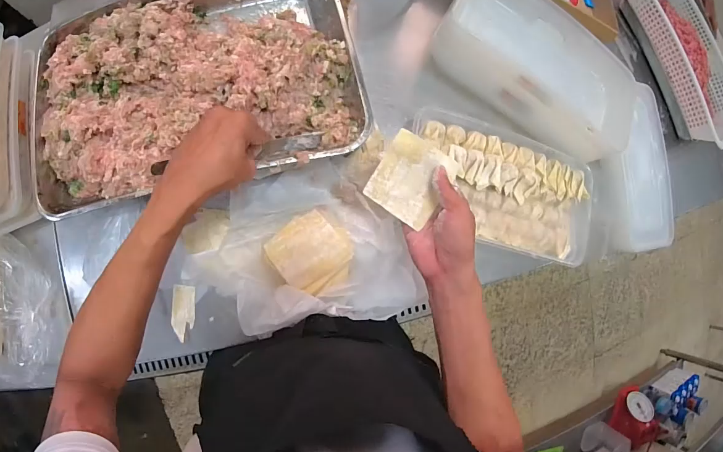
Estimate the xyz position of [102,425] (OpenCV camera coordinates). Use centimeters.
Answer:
(-20.7, 16.1, 22.2)

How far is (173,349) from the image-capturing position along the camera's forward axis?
48.3cm

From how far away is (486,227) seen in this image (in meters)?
0.531

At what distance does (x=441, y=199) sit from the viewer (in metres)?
0.386

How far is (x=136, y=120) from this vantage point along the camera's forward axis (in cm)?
42.0

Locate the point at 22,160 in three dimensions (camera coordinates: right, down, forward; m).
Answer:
(-0.495, -0.111, 0.389)

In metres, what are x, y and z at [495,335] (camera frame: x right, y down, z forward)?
(0.603, 0.470, 1.562)

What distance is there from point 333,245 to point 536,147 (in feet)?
1.118

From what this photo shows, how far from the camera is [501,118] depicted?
0.534 m

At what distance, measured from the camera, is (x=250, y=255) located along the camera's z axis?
482mm

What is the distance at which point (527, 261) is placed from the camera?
56.6 centimetres

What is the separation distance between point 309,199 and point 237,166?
0.617ft

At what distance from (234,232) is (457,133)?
33.2cm

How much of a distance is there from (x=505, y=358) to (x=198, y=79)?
63.91 inches

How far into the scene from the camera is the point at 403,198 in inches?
16.41

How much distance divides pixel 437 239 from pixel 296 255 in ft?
0.599

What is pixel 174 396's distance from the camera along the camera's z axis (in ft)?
4.288

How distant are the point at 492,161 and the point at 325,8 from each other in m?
0.321
